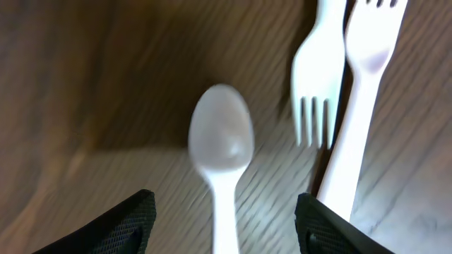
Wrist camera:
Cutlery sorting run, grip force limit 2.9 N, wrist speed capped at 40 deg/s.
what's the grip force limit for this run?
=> The grip force limit is 2.9 N.
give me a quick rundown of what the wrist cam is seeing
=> A few pieces of pale plastic-looking cutlery are lying on a brown surface: a spoon near the middle and two forks to the right. The forks lie close together pointing opposite ways, and the spoon handle runs out of the bottom of the frame. Two dark gripper fingertips show at the bottom edge.
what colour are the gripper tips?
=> Black
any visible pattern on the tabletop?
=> It has blurry streaks of lighter and darker brown, a bit like wood grain.
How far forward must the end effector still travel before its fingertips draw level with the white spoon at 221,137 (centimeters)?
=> 4.1 cm from the fingertips.
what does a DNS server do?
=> It translates domain names into IP addresses.
